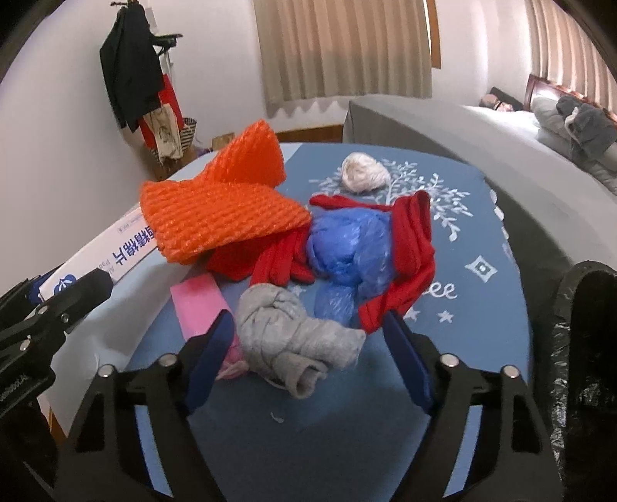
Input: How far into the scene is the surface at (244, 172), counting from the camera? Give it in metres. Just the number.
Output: 0.177
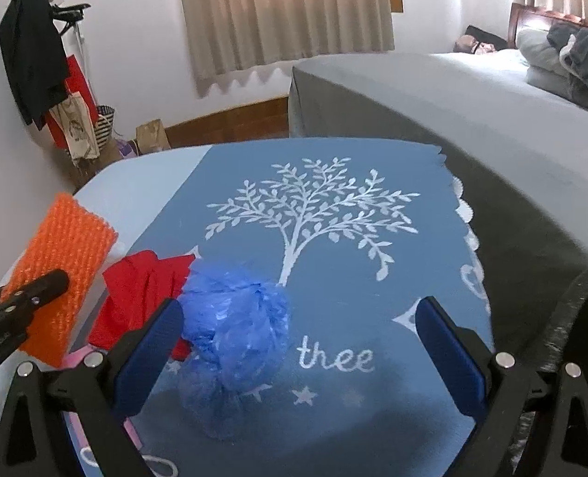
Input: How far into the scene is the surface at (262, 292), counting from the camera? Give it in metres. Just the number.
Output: 0.156
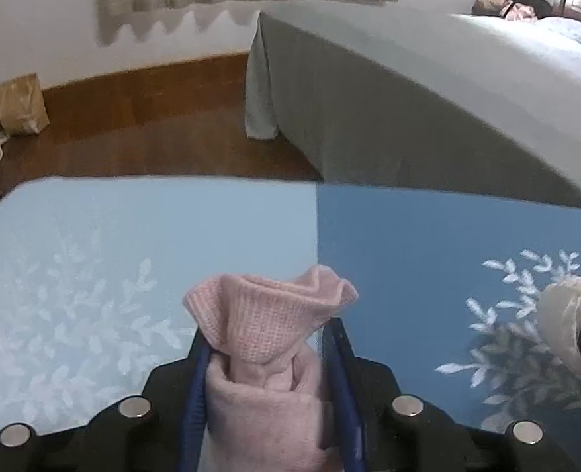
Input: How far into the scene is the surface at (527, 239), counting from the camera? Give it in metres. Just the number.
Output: 0.272
